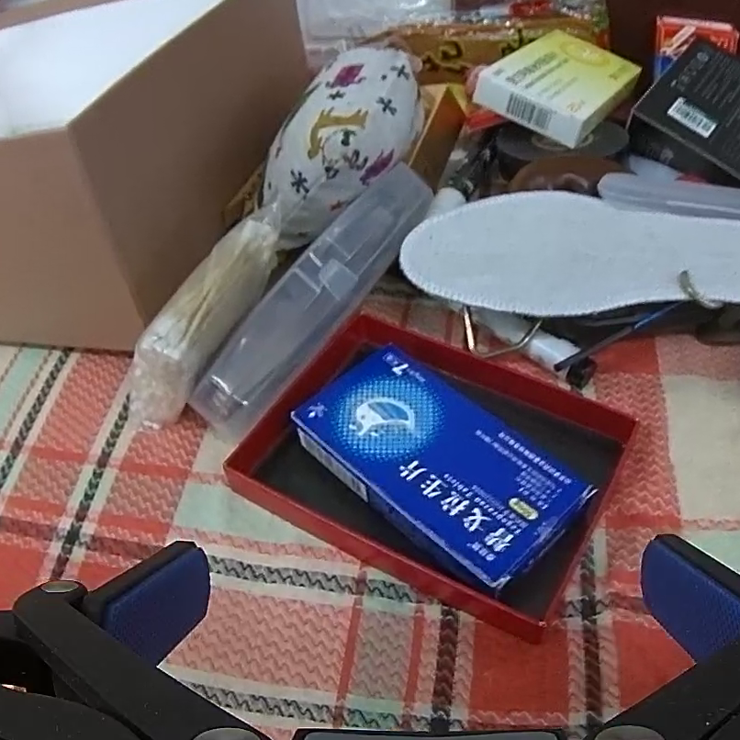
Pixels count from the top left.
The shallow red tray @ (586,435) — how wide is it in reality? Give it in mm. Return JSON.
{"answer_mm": 137}

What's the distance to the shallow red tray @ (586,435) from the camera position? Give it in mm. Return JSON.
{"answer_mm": 283}

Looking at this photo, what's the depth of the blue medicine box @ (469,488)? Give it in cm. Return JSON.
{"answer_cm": 24.8}

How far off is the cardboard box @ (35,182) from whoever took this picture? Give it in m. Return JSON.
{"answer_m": 0.233}

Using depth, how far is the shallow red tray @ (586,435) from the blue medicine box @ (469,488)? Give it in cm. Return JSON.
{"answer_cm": 6.4}

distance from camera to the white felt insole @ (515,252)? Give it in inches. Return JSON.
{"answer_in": 11.8}

